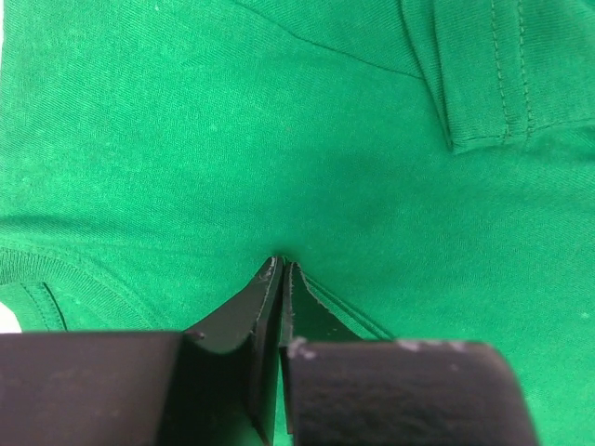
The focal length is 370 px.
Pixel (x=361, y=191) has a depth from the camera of 134mm.
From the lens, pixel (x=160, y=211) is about 144mm away.
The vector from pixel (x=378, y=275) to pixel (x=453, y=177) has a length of 47mm.
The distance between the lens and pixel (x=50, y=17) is 118mm.
